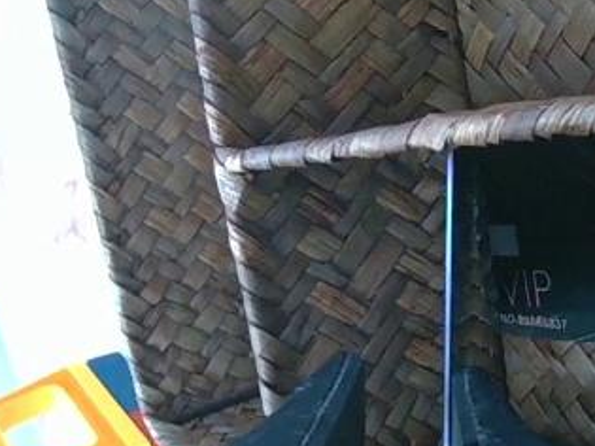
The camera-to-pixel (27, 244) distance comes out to 76.4 centimetres.
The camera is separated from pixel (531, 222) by 19.8 centimetres.
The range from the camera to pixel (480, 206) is 21.4 centimetres.
